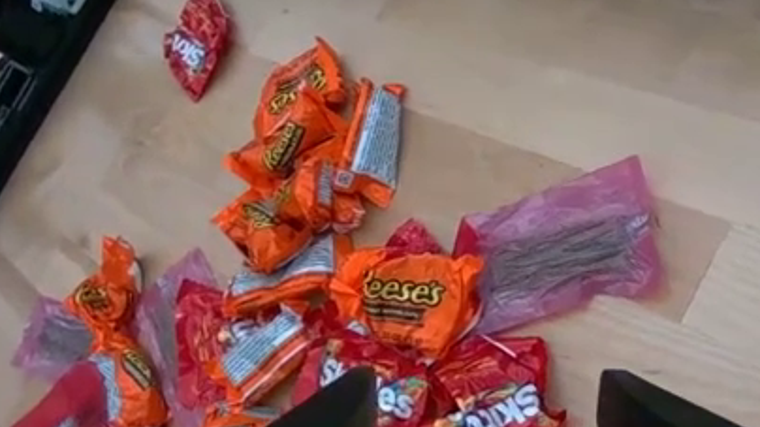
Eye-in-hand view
How far is the orange packet at [256, 290] laterally from where the fingertips are? Reply in plain English. Estimate: 4.3 in to the left.
Determine which is closer to the fingertips between the red packet at [198, 40] and the pinkish-mauve wrapper at [601, 196]. Reply in plain English. The pinkish-mauve wrapper is nearer.
Report the depth value at the orange packet at [256, 290]. Reply in plain English. It's roughly 13.1 in from the lens.
